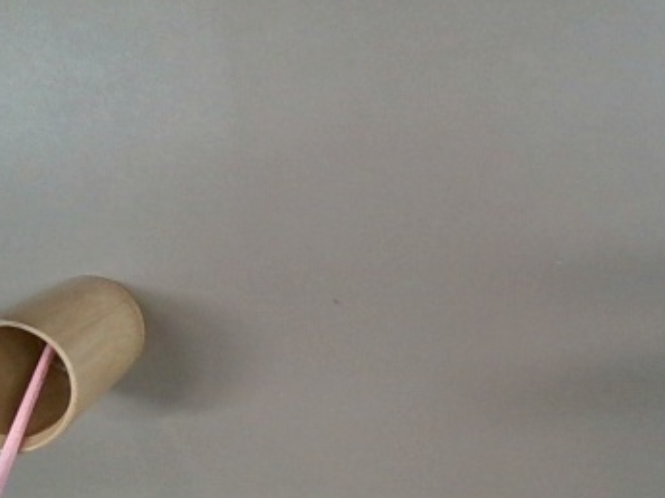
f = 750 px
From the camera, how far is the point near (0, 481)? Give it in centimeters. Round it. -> 40
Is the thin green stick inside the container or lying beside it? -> It's in the container, but it's pink, not green.
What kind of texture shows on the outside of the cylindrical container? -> A wood or bamboo grain
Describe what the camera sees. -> The view looks down on a mostly empty grey surface. At the lower left, partly cut off by the edge of the photo, is a tan cylindrical container with a thin pink stick in it. Soft shadows fall on the surface.
